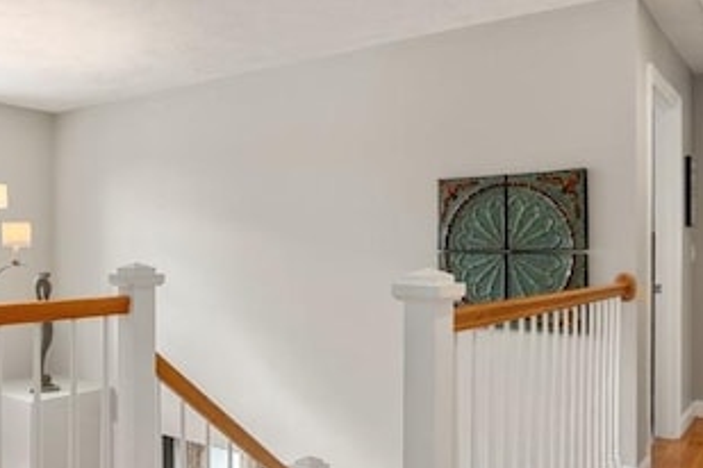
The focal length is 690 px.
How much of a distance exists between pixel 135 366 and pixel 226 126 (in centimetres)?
317

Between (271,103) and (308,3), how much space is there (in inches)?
53.6

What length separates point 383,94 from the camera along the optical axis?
428 centimetres

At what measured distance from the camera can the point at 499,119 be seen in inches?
149

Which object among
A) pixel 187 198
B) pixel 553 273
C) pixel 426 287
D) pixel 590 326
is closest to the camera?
pixel 426 287

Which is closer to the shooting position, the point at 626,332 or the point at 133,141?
the point at 626,332

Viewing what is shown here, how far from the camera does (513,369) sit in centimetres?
231

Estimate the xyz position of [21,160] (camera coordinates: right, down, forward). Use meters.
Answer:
(-2.96, -0.66, 6.18)

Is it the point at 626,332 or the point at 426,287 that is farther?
the point at 626,332

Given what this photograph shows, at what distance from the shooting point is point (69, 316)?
199 centimetres

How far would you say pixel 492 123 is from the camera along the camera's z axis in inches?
150

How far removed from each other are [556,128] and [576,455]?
5.60 ft

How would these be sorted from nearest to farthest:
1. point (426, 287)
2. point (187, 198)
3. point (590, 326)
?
point (426, 287), point (590, 326), point (187, 198)

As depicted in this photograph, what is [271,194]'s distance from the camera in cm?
485

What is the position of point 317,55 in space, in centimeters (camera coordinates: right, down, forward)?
(-23, -118, 456)

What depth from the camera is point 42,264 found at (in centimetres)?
636

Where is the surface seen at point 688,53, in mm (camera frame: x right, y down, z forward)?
(2088, -1120, 4276)

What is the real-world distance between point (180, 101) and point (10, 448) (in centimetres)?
308

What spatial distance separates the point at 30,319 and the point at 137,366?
1.43ft

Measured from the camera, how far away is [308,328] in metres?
4.61

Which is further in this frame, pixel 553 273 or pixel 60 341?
pixel 60 341

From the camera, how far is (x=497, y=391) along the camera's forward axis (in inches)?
81.8

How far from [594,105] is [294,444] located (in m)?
2.85
